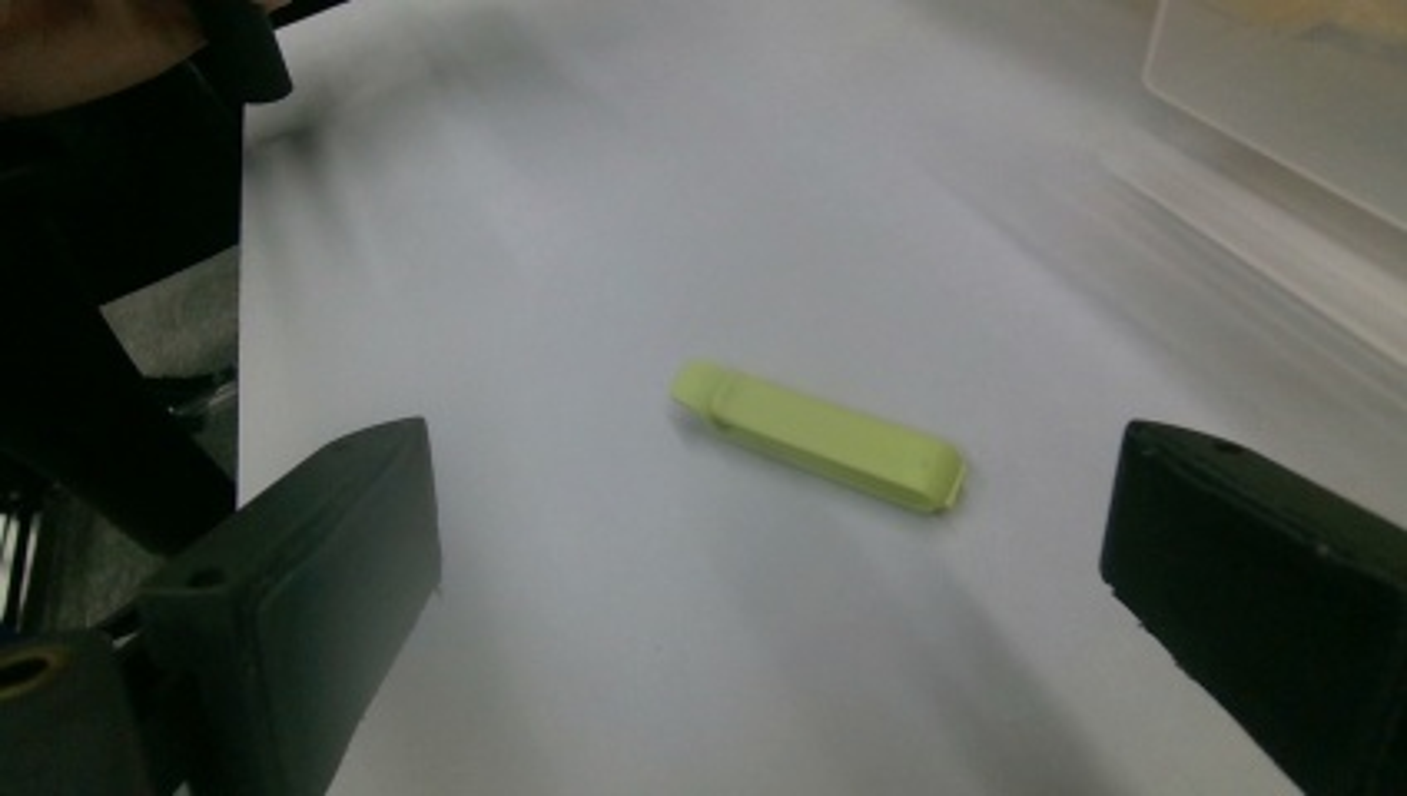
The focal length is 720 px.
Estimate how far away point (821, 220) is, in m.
0.21
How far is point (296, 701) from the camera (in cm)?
6.3
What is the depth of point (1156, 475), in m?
0.08
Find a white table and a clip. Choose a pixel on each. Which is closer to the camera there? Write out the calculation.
White table: pixel (549, 217), depth ≈ 24.1 cm
Clip: pixel (821, 439), depth ≈ 15.7 cm
Depths: 15.7 < 24.1
Closer to the camera: clip
